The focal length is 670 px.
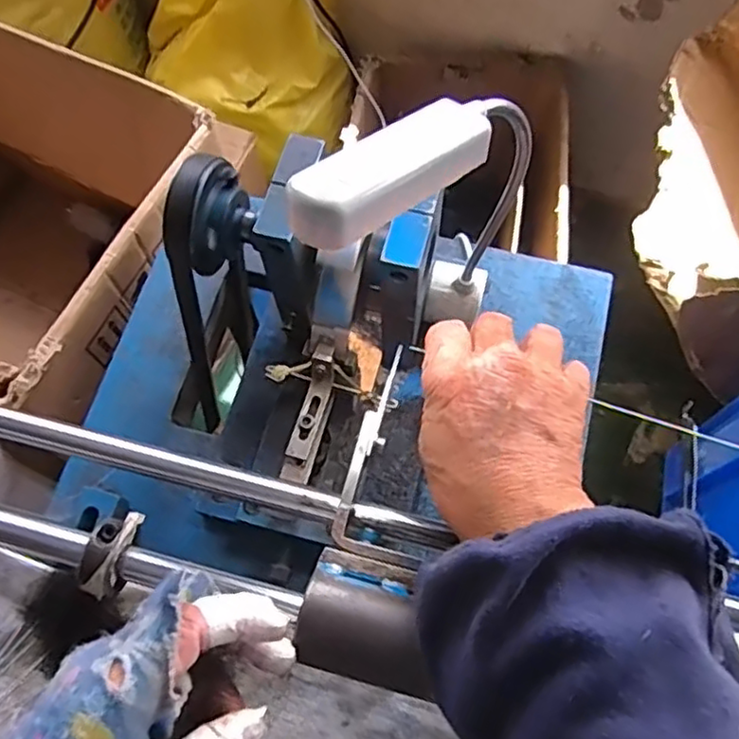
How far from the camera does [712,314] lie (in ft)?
2.12

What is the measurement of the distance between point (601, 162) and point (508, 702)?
1069 mm

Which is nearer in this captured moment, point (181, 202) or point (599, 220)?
point (181, 202)

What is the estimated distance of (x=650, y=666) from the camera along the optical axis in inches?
8.79

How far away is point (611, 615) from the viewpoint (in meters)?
0.23

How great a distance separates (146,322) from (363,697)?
0.927 ft

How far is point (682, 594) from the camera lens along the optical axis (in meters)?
0.25

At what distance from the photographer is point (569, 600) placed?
0.23 m

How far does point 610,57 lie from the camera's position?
3.206 ft

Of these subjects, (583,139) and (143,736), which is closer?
(143,736)

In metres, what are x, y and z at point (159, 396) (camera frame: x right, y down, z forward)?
(-0.141, 0.018, 0.453)

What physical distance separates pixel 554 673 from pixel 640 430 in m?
0.92

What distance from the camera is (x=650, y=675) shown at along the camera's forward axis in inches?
8.76

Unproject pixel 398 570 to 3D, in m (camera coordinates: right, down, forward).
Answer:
(0.013, 0.090, 0.299)

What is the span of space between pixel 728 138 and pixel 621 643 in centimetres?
85.6

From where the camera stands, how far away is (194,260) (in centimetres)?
37.4

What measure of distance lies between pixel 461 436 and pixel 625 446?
2.913ft

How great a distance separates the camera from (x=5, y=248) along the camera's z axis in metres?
0.86

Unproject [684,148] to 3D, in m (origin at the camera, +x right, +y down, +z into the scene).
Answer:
(0.367, -0.257, 0.782)

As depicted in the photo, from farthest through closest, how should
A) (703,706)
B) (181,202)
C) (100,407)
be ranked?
(100,407) → (181,202) → (703,706)

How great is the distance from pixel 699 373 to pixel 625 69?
51.9 centimetres

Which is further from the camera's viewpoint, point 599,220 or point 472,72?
point 599,220

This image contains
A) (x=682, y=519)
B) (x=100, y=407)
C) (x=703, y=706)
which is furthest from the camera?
(x=100, y=407)
